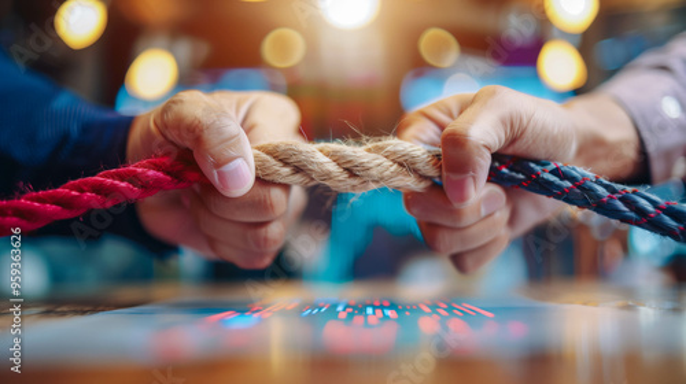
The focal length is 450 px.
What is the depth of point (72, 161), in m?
0.56
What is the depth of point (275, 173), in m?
0.39
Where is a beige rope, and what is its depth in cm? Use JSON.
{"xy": [347, 165], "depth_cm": 38.5}
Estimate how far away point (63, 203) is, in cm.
35.1
